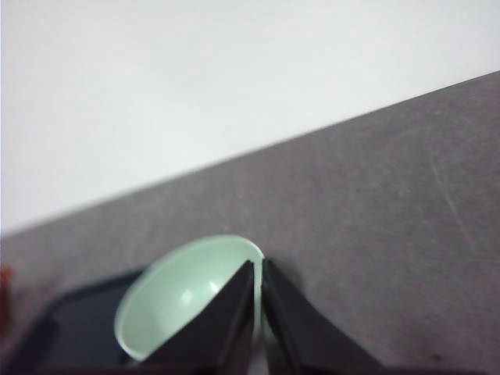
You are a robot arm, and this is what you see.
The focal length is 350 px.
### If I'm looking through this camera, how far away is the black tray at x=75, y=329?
401 millimeters

